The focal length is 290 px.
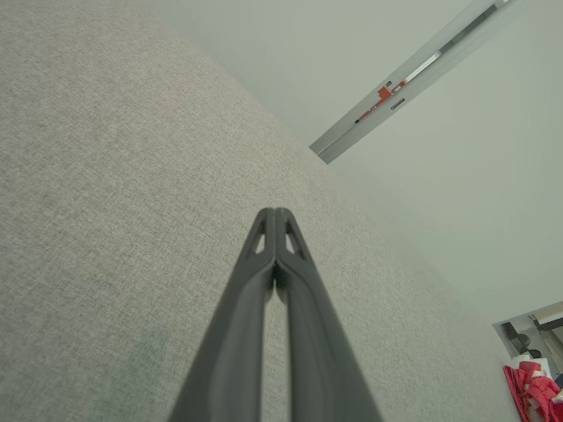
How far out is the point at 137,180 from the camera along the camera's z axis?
19.0 cm

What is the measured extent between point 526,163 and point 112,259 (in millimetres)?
936

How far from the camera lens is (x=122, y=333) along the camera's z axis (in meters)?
0.142

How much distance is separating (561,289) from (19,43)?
4.769 feet

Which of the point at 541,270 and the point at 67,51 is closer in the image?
the point at 67,51

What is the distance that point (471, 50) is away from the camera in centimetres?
60.2

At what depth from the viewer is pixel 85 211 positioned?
15.7 centimetres

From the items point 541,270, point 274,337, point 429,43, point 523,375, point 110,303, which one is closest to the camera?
point 110,303

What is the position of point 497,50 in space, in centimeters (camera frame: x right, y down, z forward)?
(45.4, -33.8, 59.8)

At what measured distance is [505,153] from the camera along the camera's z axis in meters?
0.728

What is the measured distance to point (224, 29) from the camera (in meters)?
0.623

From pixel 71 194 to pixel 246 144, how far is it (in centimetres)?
18.2

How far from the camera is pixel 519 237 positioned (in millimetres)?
879

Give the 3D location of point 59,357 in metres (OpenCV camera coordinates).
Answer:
(-0.098, 0.066, 0.120)

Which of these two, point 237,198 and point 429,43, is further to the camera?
point 429,43

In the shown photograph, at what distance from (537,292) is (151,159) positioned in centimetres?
131.3

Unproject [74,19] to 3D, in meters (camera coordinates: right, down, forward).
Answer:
(-0.188, -0.175, 0.236)

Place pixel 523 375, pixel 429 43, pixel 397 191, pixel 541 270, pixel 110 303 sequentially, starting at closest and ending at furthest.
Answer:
pixel 110 303
pixel 523 375
pixel 429 43
pixel 397 191
pixel 541 270

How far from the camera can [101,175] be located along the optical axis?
175 millimetres

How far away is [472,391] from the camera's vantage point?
366 millimetres

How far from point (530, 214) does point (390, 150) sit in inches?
17.95

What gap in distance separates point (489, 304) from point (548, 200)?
0.471m

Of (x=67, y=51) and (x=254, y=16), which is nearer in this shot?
(x=67, y=51)
